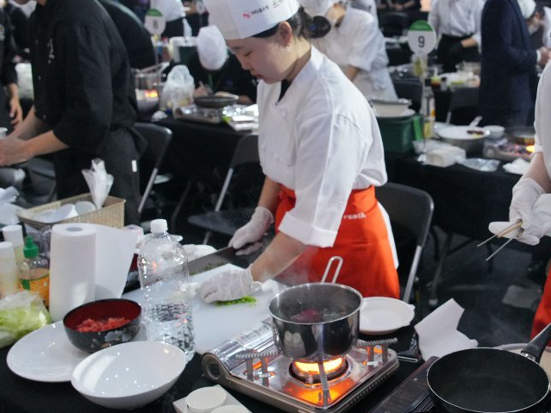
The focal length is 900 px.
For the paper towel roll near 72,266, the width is 0.3 feet.
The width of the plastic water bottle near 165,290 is 0.3 feet.
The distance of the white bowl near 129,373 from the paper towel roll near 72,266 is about 1.1 feet.
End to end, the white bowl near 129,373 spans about 0.7 feet.
